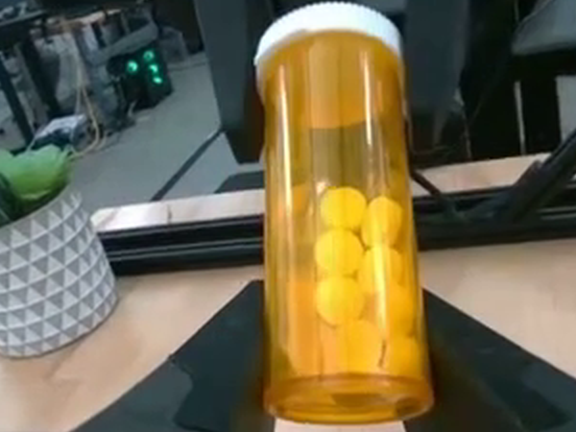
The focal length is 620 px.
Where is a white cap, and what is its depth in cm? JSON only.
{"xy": [333, 16], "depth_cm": 10.0}
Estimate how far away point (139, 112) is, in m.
4.971
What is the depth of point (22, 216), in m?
0.516
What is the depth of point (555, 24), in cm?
85.4
